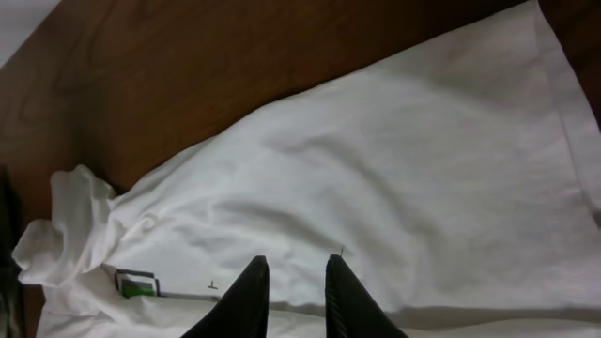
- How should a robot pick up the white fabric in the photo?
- Pinch an edge and lift gently.
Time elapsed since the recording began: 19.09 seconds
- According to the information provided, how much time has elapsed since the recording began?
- The elapsed time is 19.09 seconds.
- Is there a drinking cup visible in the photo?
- No, there is no cup visible.
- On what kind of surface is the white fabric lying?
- On a dark brown surface.
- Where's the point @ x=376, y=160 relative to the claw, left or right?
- Right.
